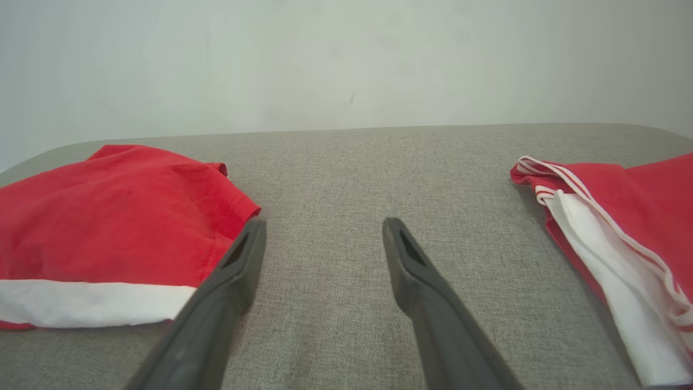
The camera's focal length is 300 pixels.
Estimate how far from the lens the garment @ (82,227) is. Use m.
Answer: 0.174 metres
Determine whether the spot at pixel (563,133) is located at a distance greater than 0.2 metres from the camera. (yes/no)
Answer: yes
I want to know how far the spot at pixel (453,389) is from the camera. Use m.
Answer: 0.057 metres
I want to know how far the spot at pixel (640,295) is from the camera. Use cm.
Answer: 14.5 centimetres
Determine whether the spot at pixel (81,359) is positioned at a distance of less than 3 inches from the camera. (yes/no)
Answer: no
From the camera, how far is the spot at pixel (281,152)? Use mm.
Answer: 346 millimetres
